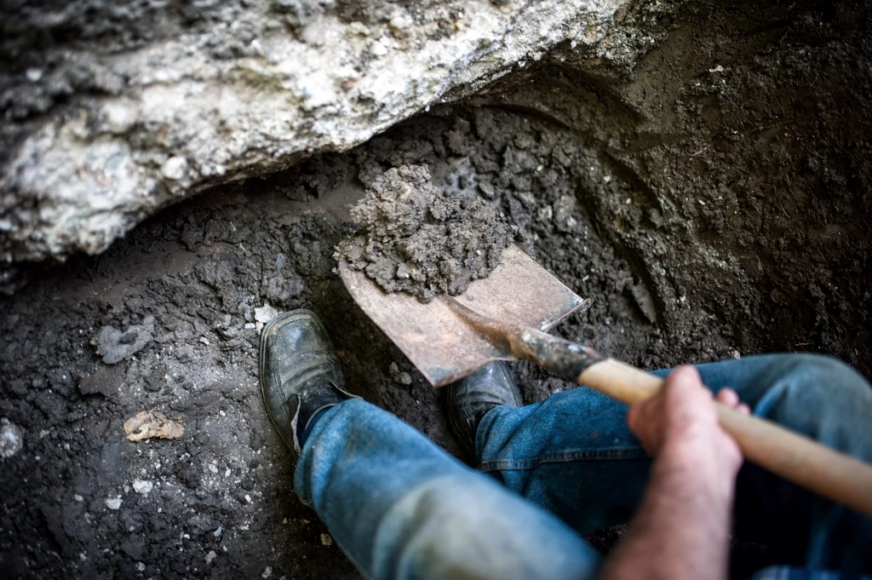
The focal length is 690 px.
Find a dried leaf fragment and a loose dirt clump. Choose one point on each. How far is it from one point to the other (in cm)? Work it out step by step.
Dried leaf fragment: pixel (152, 427), depth ≈ 94.0 cm
Loose dirt clump: pixel (424, 237), depth ≈ 91.1 cm
Gap in the image plane ≈ 44.9 cm
Depth gap = 94.0 - 91.1 = 2.9 cm
Distance = √(gap in the image plane² + depth gap²) = √(44.9² + 2.9²) = 45.0 cm
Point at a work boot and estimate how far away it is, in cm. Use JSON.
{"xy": [297, 372], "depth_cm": 98.3}
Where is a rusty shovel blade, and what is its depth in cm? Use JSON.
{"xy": [449, 330], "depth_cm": 91.3}
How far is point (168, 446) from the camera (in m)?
0.947
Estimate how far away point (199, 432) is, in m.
0.968
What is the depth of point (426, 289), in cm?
92.0
